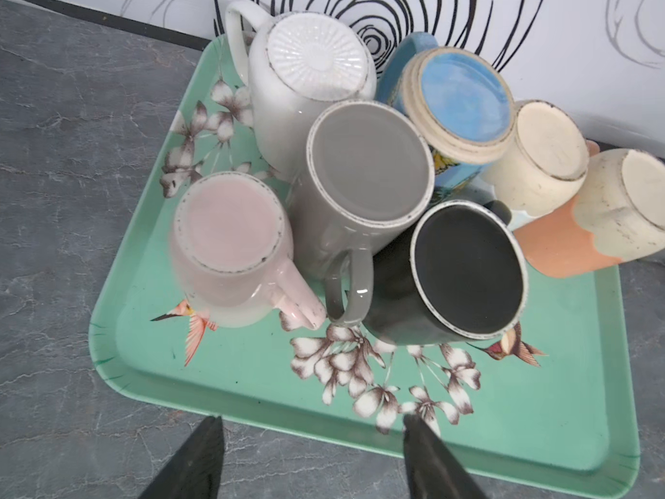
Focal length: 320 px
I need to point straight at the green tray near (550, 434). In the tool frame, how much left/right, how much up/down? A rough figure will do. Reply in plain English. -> The alignment correction needed for the green tray near (550, 434) in the gripper's own frame is 20 cm right and 17 cm down.
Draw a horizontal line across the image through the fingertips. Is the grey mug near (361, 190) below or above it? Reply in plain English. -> In the image, the grey mug near (361, 190) is above the fingertips.
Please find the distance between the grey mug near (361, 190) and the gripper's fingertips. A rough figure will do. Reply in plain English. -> Distance from the fingertips to the grey mug near (361, 190): 11 cm.
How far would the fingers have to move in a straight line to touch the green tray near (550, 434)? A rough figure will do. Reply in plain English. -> The green tray is located 29 cm from the end effector's fingertips.
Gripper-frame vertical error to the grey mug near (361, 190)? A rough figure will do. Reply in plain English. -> For the arm to point straight at the grey mug near (361, 190), its up/down shift in the tool frame is 3 cm up.
